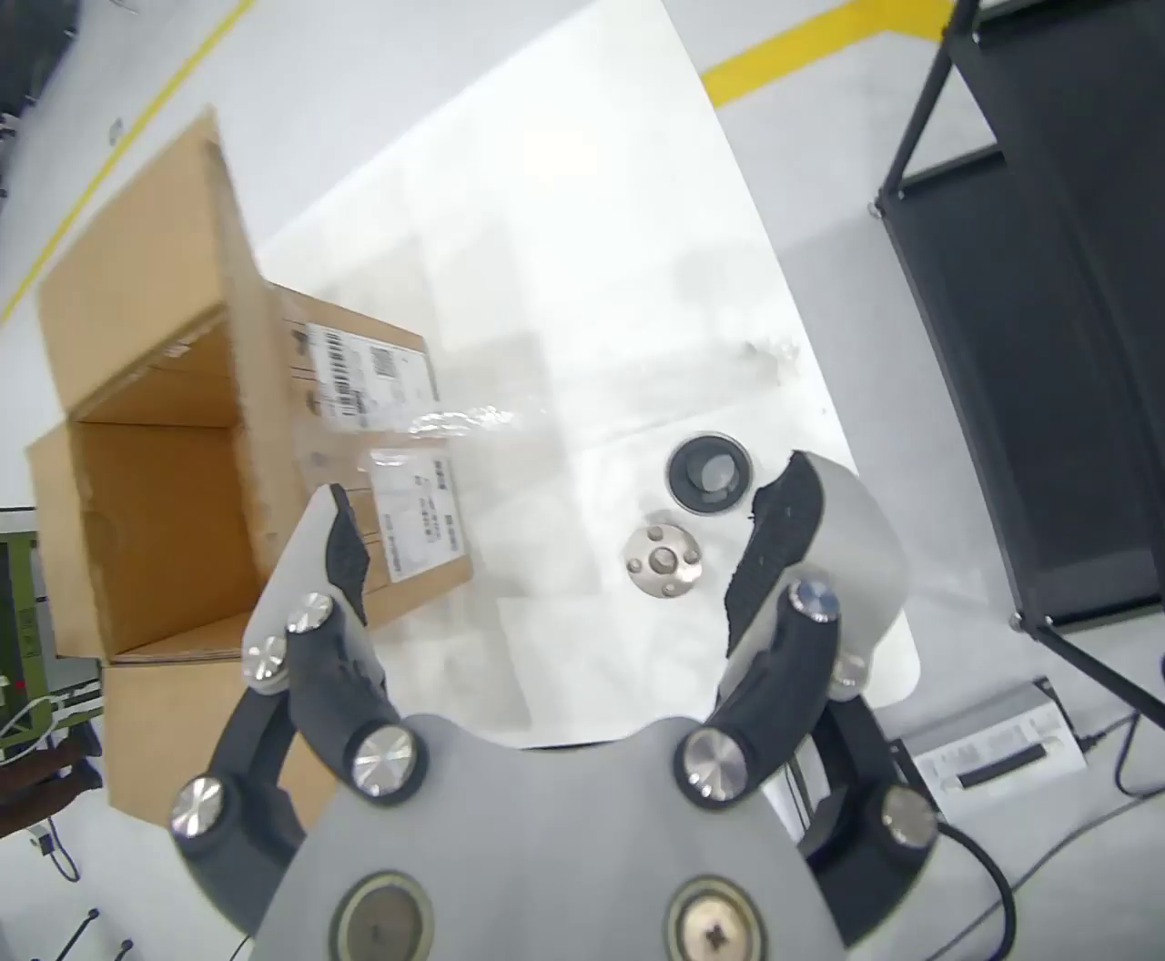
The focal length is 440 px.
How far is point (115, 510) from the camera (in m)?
0.392
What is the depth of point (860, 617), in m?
0.074
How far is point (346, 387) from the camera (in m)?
0.309
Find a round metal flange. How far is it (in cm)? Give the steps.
Location: (661, 555)
Endpoints: (624, 561), (701, 561)
Size in the image = 701 - 624 = 77 px
Real size ~ 5.7 cm
Distance = focal length * real size / size in the image = 440 * 5.7 / 77 = 32.6 cm
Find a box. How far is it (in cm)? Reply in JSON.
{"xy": [216, 395], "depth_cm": 40.6}
